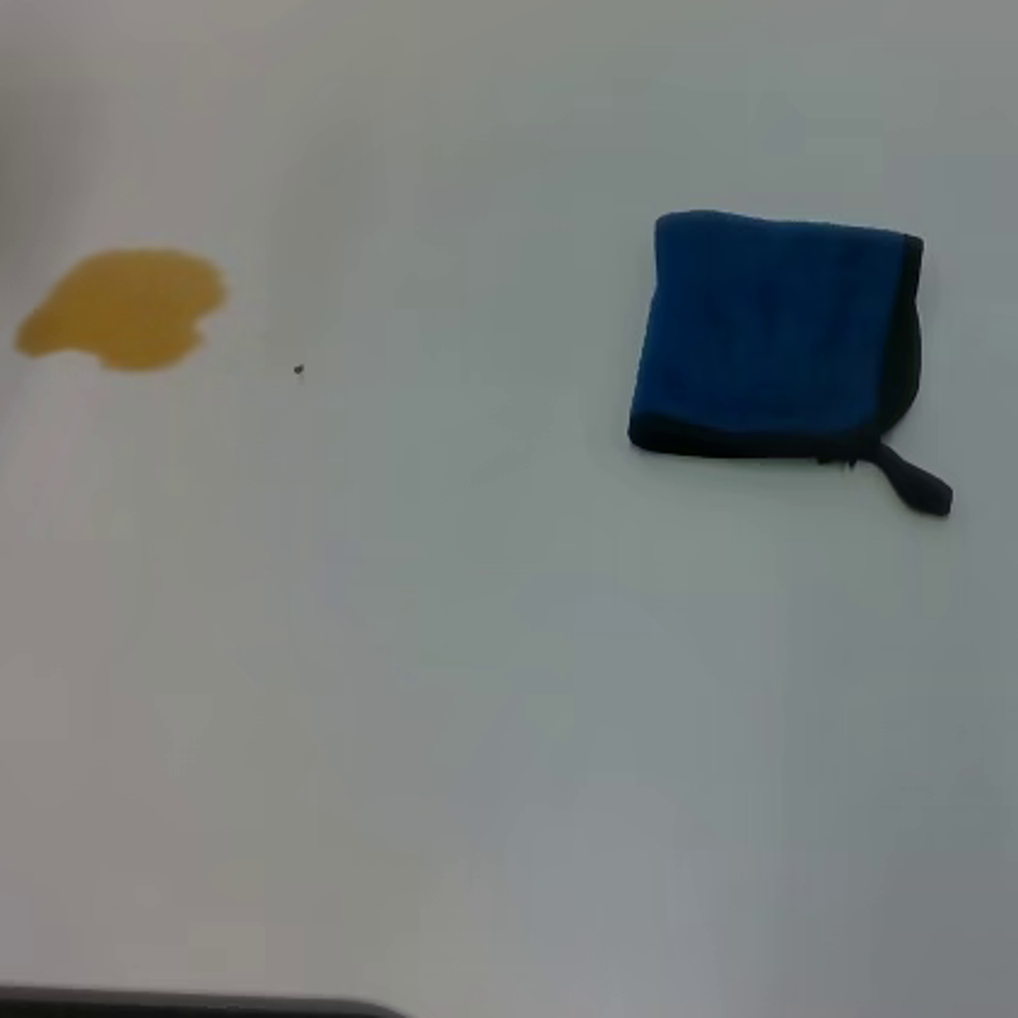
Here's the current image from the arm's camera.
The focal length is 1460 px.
Operator: open gripper how much for the stain seen at x=126, y=307? (in cm)
Robot: Approx. 7.0 centimeters.
Operator: What's the z-distance of the stain seen at x=126, y=307 from the camera? (in cm)
Robot: Approx. 59.9 centimeters.
